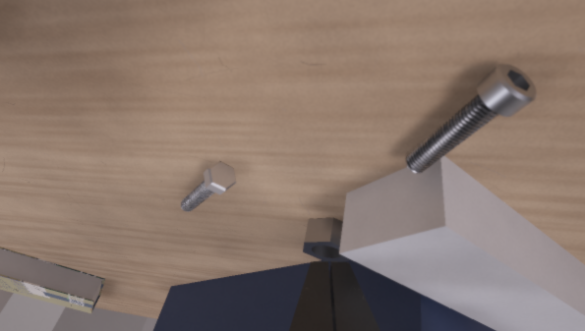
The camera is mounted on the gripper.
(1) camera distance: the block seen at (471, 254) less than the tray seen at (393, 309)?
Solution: yep
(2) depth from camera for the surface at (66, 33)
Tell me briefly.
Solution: 83 millimeters from the camera.
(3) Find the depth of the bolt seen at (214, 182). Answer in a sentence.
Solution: The camera is 112 millimeters from the bolt seen at (214, 182).
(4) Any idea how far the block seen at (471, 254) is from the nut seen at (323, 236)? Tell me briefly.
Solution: About 55 millimeters.
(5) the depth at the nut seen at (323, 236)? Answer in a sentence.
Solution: It's 131 millimeters away.
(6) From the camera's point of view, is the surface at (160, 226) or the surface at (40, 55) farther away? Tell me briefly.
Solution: Probably the surface at (160, 226).
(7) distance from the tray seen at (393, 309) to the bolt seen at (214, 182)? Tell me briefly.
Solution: Looks like 84 millimeters.
